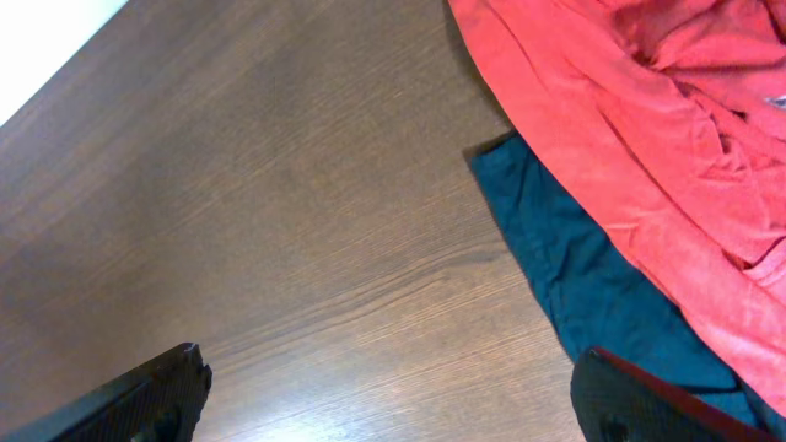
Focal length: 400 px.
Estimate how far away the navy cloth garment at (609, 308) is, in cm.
32.1
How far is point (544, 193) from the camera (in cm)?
31.8
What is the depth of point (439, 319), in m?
0.37
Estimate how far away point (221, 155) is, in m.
0.42
